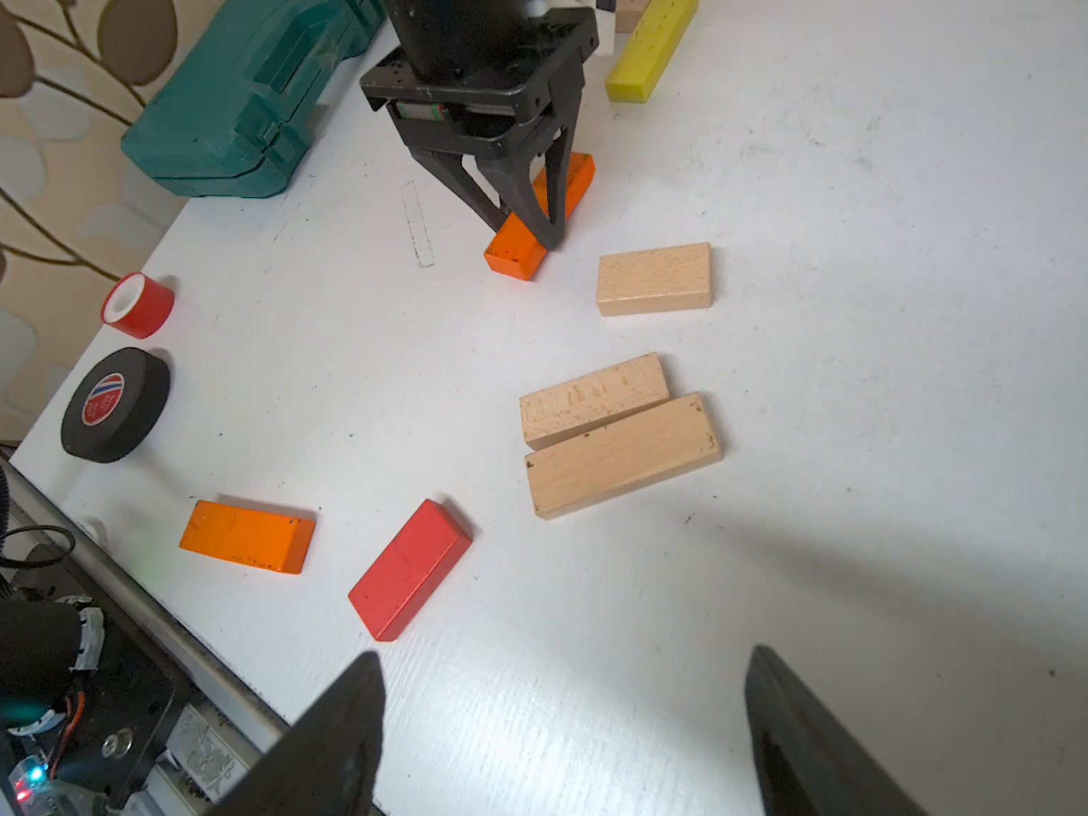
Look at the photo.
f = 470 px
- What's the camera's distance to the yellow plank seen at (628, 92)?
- 0.327 m.
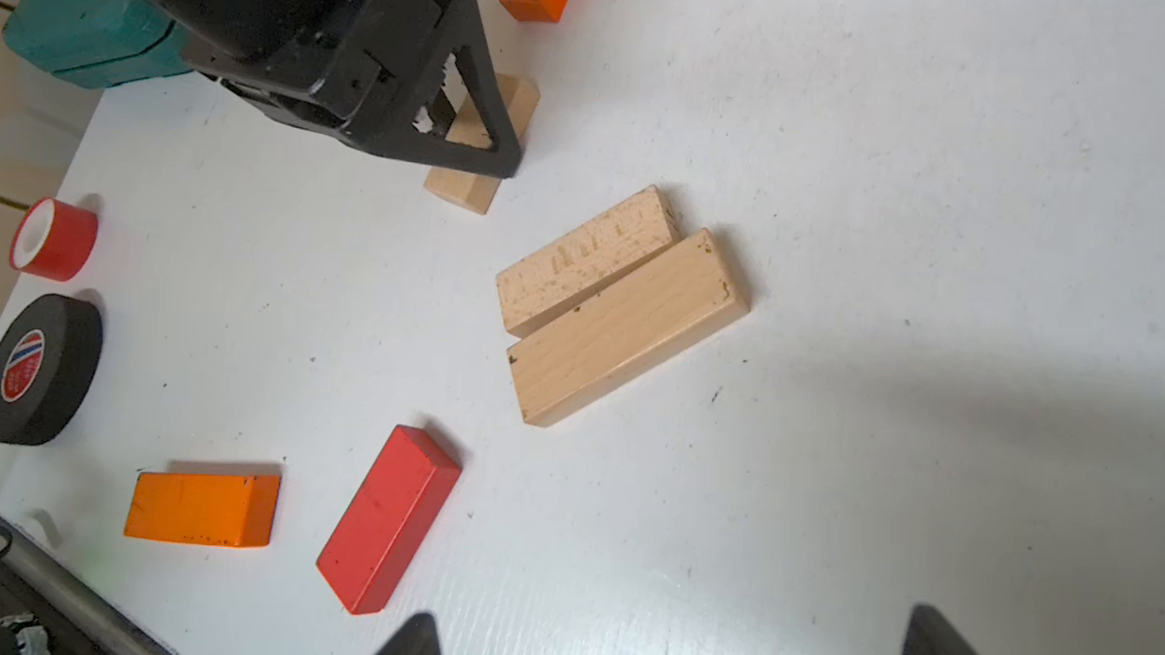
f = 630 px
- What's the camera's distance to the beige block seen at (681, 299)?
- 0.219 m.
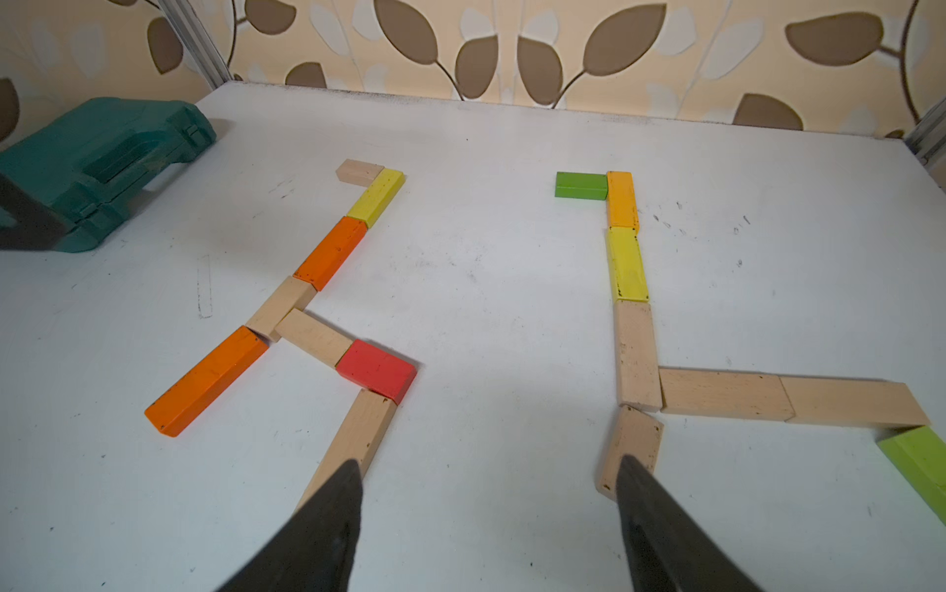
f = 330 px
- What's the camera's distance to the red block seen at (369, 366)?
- 0.284 m.
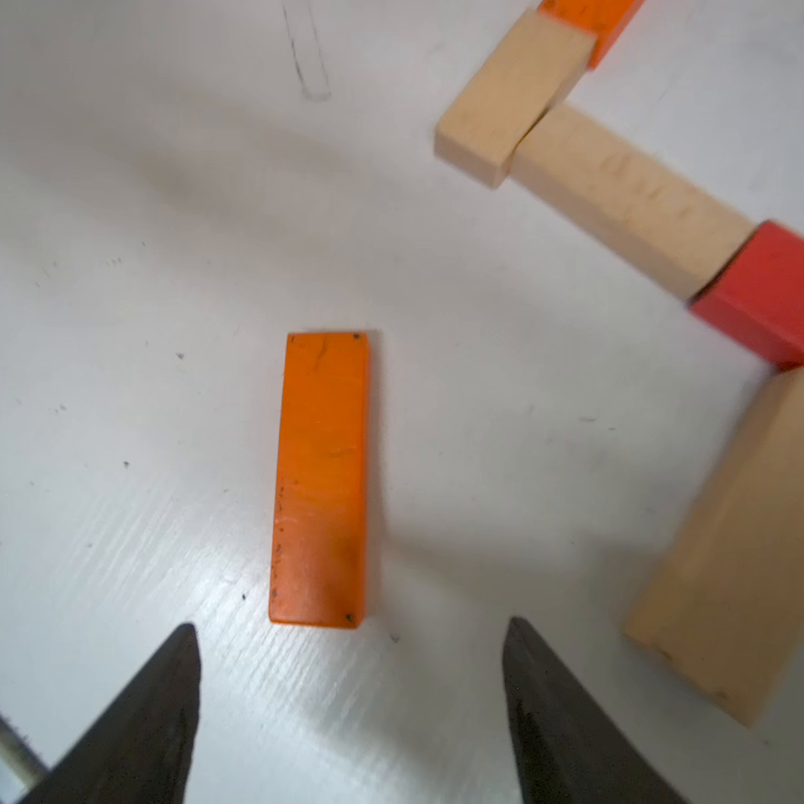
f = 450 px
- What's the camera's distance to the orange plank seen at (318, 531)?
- 0.140 m.
